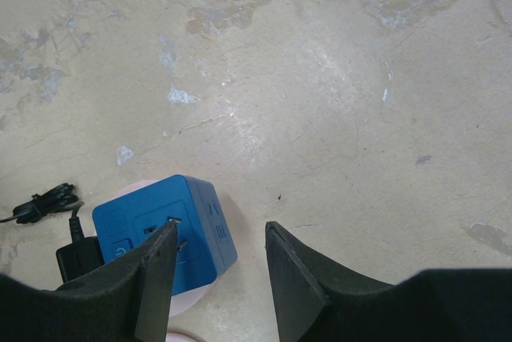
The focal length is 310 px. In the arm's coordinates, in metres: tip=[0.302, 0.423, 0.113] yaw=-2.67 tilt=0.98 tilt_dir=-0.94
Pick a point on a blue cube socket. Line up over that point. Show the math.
Blue cube socket: pixel (180, 199)
Where the gripper would land: (250, 226)
Error right in the picture ≈ -0.024 m
Error up in the picture ≈ 0.015 m
Picture right, in the arm's axes = (cos(yaw), sin(yaw)) = (cos(-2.67), sin(-2.67)) = (-0.891, -0.454)
Picture up, in the arm's axes = (-sin(yaw), cos(yaw)) = (0.454, -0.891)
Move = error right × picture right + error up × picture up = -0.024 × (-0.891, -0.454) + 0.015 × (0.454, -0.891) = (0.028, -0.002) m
Target = tip + move = (0.302, 0.423) + (0.028, -0.002) = (0.330, 0.421) m
Distance to move = √(0.028² + (-0.002)²) = 0.028 m
Lined up before moving (within 0.02 m)? 0.028 ≥ 0.02, so no
